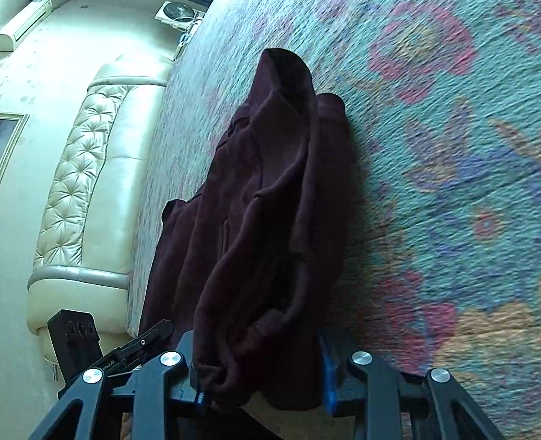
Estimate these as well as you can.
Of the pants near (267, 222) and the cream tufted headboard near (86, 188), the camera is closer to the pants.
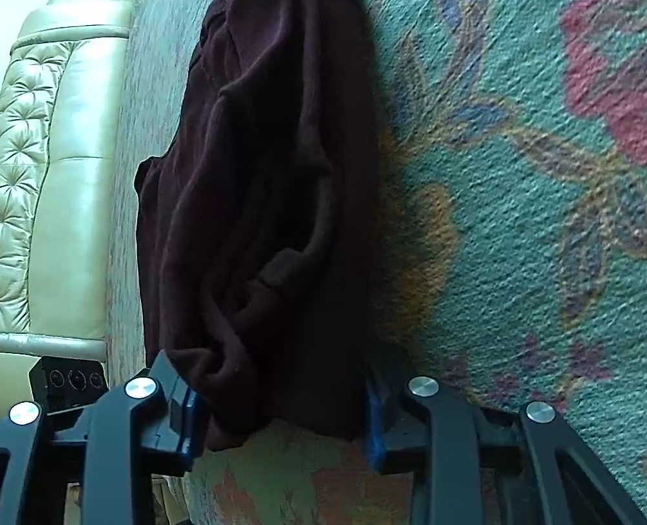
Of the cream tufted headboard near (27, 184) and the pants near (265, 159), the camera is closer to the pants.
